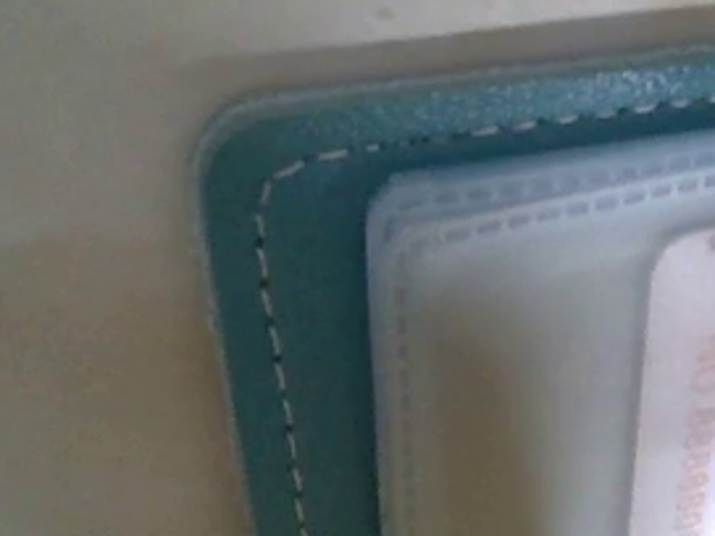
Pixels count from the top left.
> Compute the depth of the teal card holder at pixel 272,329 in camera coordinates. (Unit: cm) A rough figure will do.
The depth is 7 centimeters.
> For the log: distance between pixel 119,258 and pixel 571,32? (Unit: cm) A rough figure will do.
Around 3 centimeters.
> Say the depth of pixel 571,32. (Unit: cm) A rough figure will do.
I'd say 7 centimeters.
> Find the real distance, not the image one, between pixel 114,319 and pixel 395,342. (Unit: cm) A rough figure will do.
Estimated: 2 centimeters.
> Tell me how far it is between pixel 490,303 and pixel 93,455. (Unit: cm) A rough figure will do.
It comes to 3 centimeters.
